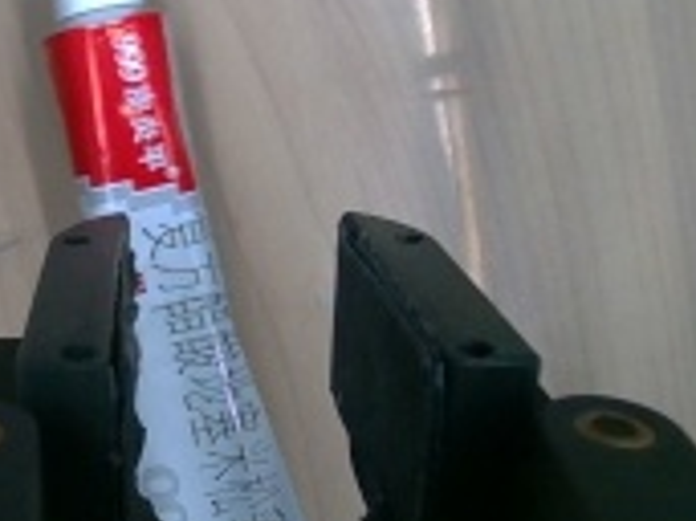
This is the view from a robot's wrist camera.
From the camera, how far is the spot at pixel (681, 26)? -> About 18.2 cm
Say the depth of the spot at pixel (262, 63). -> About 16.2 cm
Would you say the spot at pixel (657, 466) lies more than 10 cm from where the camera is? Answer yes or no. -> No
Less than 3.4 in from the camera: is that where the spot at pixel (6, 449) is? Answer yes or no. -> Yes
